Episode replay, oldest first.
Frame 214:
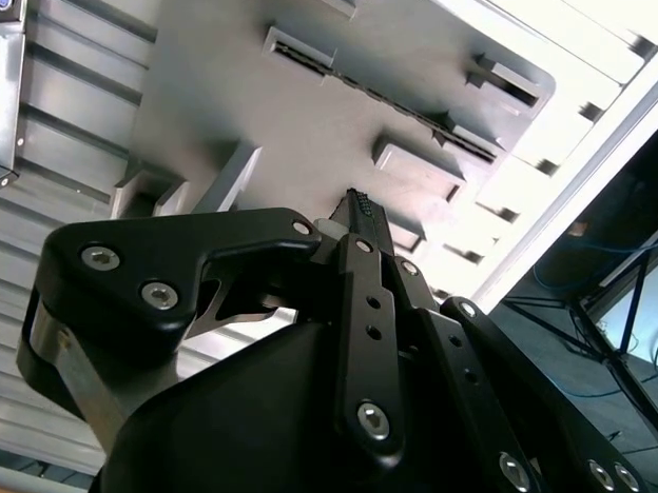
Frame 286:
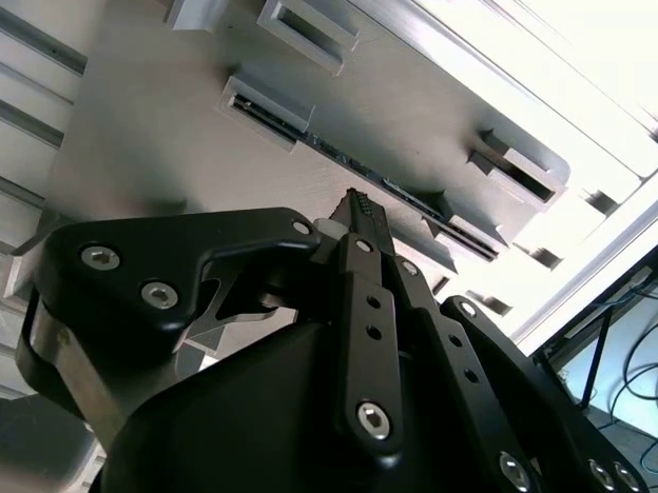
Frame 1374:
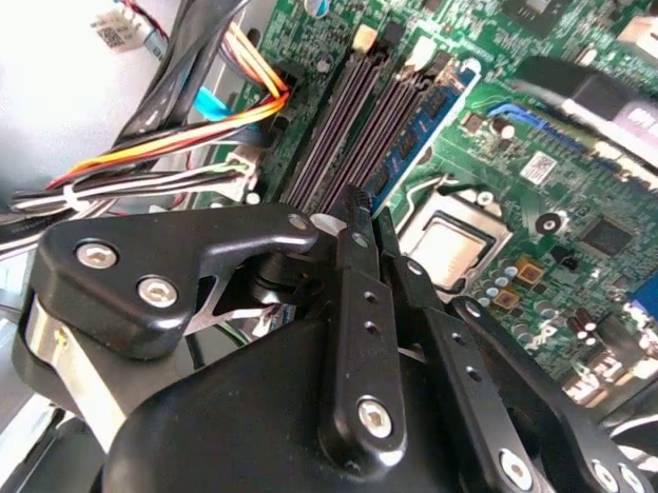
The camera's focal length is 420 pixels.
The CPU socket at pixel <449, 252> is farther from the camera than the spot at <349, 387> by 13.7 cm.
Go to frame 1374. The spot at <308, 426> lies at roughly 6.7 cm from the camera.
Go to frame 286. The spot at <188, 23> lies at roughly 14.9 cm from the camera.
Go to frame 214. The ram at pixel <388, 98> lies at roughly 24.5 cm from the camera.
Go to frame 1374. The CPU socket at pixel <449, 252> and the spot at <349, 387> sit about 14.9 cm from each other.
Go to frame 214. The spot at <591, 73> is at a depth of 23.8 cm.
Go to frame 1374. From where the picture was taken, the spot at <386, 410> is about 6.9 cm away.
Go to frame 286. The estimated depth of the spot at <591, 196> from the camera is 21.4 cm.
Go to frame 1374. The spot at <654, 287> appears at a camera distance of 21.2 cm.
